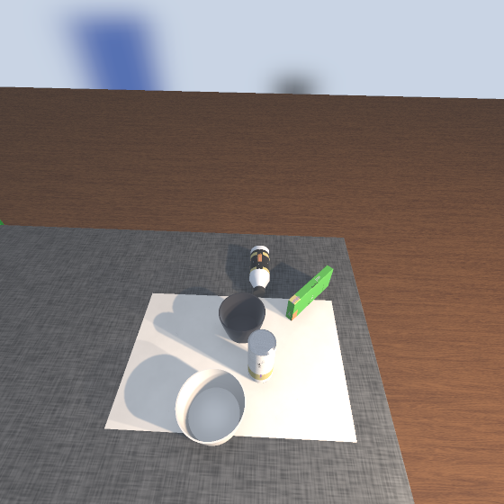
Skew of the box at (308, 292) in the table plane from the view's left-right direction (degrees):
45
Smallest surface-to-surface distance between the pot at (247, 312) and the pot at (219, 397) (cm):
8
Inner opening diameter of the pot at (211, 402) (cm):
12
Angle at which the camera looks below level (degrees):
45
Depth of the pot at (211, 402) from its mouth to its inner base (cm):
7
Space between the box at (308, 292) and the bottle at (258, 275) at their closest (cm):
7
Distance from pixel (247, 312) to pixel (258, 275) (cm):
10
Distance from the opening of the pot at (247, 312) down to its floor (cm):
7
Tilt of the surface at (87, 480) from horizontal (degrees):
0
